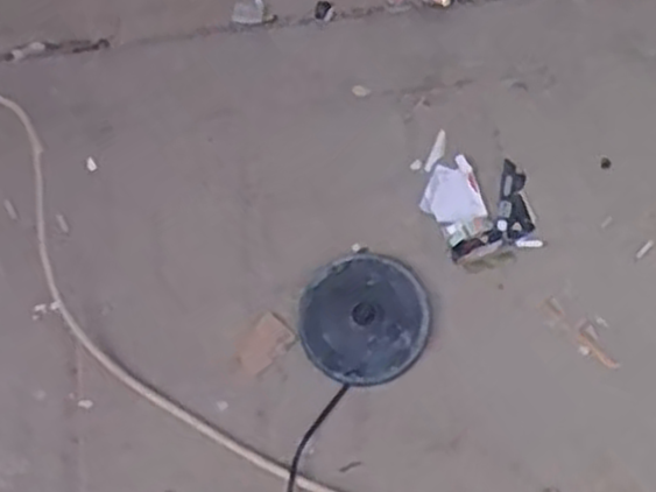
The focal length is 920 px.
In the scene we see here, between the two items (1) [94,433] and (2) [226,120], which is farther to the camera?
(2) [226,120]

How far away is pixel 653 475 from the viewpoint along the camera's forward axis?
101.8cm

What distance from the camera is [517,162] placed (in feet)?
3.725

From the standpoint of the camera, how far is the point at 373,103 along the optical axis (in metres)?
1.181

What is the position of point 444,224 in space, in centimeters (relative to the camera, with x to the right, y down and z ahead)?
(14.3, -2.7, 112.2)

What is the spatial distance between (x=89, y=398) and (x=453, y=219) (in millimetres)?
462

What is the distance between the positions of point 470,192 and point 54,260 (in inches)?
19.84

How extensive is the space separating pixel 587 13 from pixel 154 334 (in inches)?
27.04

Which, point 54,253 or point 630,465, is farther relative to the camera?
point 54,253

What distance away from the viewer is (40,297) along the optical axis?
113.0cm

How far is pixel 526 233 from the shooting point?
1.112 metres

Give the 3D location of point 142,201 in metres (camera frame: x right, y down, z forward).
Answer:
(-0.224, -0.057, 1.162)

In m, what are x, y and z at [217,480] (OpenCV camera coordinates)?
(-0.116, 0.251, 1.052)

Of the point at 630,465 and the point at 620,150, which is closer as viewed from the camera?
the point at 630,465

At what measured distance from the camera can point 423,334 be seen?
3.546 feet

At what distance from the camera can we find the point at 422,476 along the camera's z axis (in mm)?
1037

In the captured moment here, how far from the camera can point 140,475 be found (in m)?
1.057

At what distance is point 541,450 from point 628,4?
23.37 inches

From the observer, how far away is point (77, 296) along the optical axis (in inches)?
44.42

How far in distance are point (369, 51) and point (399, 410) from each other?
1.517 feet

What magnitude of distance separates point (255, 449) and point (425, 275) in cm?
27.3
